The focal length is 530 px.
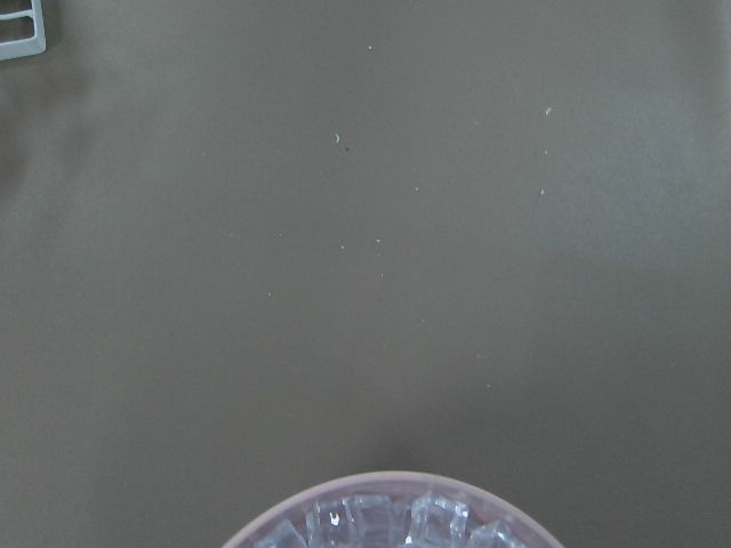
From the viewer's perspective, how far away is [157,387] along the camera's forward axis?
324 mm

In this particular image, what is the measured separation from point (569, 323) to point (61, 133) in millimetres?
375

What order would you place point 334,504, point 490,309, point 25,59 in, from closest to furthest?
point 334,504
point 490,309
point 25,59

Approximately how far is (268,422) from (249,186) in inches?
6.32

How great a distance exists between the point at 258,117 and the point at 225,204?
7.4cm

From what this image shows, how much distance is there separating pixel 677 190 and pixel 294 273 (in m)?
0.29

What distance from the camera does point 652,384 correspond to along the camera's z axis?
1.151ft

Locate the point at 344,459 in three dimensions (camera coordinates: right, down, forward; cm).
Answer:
(-1.3, 11.0, 32.0)

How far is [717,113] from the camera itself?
42.4cm

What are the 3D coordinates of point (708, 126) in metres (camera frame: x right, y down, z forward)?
(0.271, -0.120, 0.419)

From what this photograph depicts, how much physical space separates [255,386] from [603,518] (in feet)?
0.75

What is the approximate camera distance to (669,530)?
323 mm

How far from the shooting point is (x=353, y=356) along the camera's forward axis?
0.34 meters

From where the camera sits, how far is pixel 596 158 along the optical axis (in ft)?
1.31

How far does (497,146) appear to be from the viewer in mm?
397

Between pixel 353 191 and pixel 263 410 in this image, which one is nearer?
pixel 263 410

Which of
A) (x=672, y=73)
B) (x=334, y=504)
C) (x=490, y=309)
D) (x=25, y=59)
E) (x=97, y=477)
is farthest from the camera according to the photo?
(x=672, y=73)

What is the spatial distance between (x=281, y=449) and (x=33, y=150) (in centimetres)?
26.6

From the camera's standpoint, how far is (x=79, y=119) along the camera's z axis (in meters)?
0.38

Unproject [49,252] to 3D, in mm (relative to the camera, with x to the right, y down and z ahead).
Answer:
(-205, -16, 344)

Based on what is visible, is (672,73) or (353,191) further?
(672,73)

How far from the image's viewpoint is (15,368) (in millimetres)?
320

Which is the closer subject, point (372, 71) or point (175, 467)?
point (175, 467)
